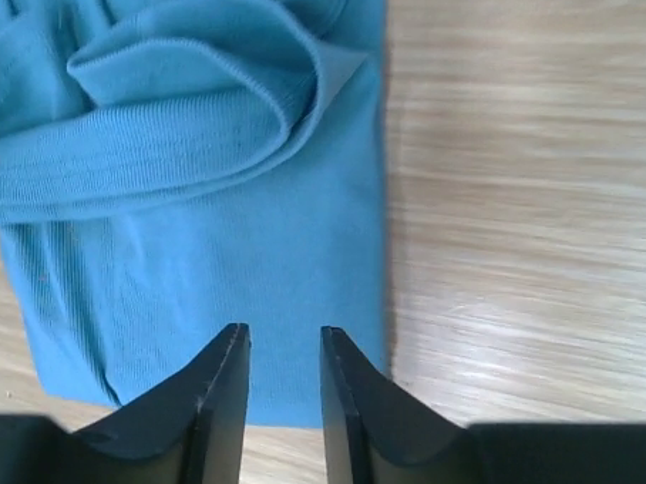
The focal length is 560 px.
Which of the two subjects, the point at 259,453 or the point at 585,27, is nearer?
the point at 585,27

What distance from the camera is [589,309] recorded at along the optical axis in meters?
0.195

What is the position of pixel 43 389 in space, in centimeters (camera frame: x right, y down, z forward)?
(-14.8, 7.8, 28.1)

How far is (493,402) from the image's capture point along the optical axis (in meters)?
0.214

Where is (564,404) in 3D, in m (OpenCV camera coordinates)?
(0.088, 0.059, 0.204)

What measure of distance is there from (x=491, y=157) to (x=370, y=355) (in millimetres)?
86

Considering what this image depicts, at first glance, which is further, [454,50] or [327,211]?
[327,211]

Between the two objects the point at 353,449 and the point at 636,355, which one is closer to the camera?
the point at 353,449

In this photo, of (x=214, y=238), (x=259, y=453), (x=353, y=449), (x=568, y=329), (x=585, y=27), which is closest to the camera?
(x=353, y=449)

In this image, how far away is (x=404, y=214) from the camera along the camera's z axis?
21.0cm

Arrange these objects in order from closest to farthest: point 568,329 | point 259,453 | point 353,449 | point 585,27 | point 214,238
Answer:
point 353,449 → point 585,27 → point 568,329 → point 214,238 → point 259,453

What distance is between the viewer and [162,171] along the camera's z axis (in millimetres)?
204

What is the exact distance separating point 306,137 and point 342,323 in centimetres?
7.4

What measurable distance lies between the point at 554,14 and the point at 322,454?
19.3cm

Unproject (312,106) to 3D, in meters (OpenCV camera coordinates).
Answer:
(-0.004, -0.044, 0.185)

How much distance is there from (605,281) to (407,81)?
0.313 feet

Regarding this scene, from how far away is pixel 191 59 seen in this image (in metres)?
0.186

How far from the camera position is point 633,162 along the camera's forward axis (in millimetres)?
181

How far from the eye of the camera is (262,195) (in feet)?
0.690

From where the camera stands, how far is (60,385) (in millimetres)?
270

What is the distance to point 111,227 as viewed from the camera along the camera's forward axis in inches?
9.23

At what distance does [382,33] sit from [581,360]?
0.440 ft
